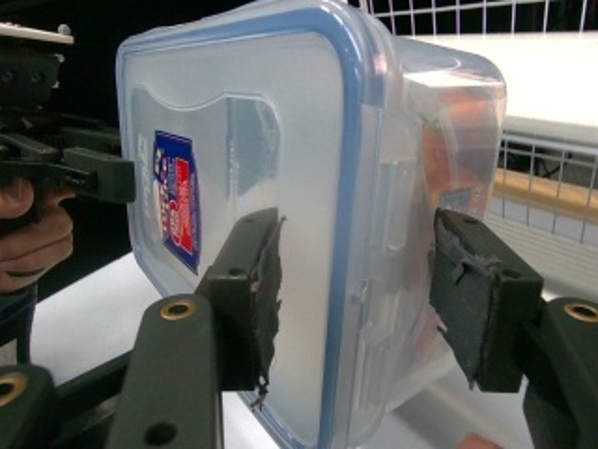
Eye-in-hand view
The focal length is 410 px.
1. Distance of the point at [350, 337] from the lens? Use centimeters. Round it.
9 cm
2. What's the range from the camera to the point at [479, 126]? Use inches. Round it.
4 in
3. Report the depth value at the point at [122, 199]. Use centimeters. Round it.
22 cm
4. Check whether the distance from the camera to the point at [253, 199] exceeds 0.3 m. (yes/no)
no
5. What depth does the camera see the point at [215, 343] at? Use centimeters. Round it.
6 cm
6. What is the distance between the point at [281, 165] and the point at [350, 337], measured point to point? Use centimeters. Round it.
4 cm
